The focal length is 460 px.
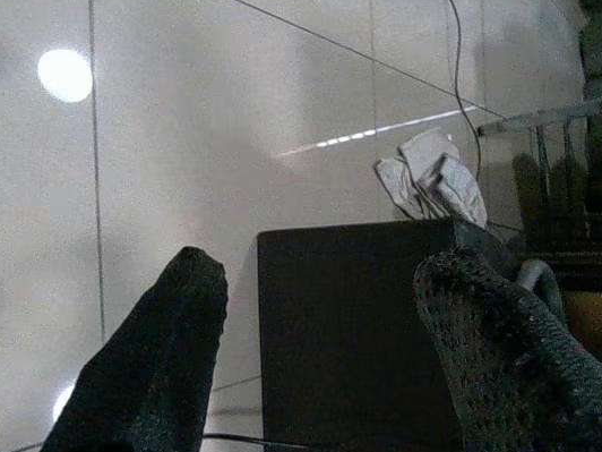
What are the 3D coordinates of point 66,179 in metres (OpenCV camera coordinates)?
(-0.272, -0.054, 0.513)

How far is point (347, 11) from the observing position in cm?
90.2

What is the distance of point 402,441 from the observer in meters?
0.50

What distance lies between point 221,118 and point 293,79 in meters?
0.18

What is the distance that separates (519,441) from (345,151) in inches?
32.97

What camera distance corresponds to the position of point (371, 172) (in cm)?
93.7

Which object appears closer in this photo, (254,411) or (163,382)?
(163,382)

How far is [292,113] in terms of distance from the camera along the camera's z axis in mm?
792

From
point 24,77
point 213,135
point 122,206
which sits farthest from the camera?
point 213,135

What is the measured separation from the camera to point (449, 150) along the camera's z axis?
45.83 inches

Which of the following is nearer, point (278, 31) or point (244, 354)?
point (244, 354)

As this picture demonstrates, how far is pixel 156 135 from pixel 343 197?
391 mm

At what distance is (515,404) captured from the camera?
0.219 ft

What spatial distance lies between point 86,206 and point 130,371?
0.52 meters

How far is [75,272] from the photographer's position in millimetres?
511

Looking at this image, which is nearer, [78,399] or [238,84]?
[78,399]

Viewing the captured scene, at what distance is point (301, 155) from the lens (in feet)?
2.63

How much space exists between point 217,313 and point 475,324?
0.05 meters

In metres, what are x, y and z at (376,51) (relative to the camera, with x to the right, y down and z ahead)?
(0.156, -0.364, 0.960)

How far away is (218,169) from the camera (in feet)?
2.20

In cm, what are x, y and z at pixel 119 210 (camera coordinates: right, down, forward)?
(-22.6, -2.0, 55.4)

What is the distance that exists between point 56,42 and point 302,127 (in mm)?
410

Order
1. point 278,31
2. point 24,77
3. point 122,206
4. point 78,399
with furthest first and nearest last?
point 278,31 → point 122,206 → point 24,77 → point 78,399
